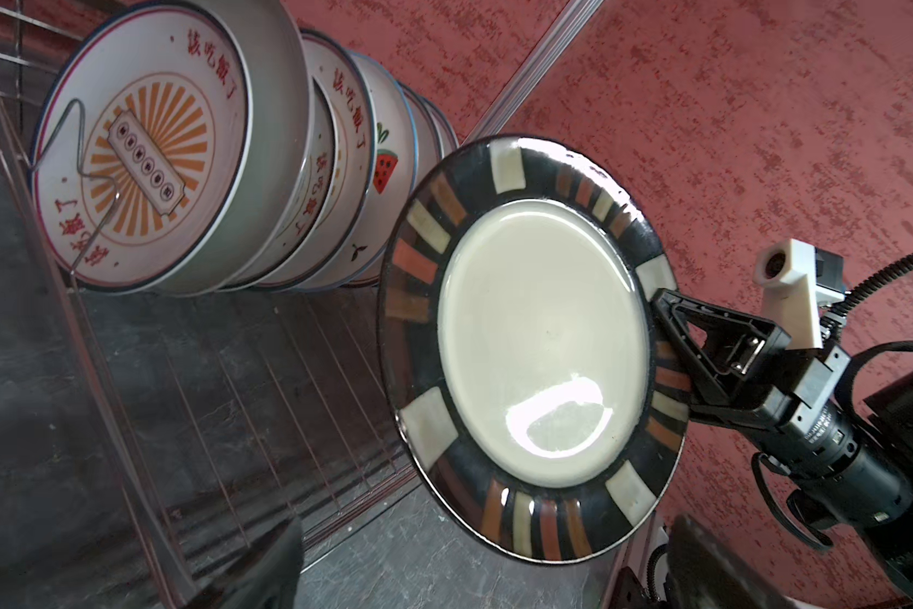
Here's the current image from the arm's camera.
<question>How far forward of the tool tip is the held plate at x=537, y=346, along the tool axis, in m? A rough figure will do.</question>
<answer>~0.12 m.</answer>
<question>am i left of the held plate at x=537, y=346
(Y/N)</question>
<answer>Y.</answer>
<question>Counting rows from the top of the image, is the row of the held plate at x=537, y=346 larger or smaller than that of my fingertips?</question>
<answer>Smaller.</answer>
